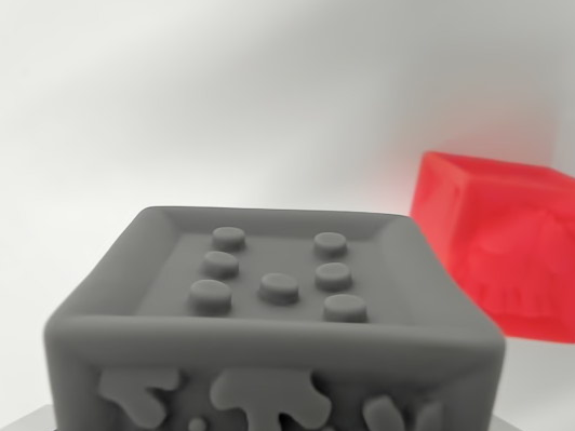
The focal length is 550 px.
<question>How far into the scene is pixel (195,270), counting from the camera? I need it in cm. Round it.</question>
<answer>9</answer>
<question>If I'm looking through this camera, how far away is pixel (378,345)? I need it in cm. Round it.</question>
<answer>7</answer>
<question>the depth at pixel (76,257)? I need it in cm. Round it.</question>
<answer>24</answer>
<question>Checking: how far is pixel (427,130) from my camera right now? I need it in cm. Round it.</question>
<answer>23</answer>
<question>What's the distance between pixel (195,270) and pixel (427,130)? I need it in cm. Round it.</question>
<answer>16</answer>
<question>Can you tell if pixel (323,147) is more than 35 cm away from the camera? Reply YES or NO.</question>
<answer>NO</answer>
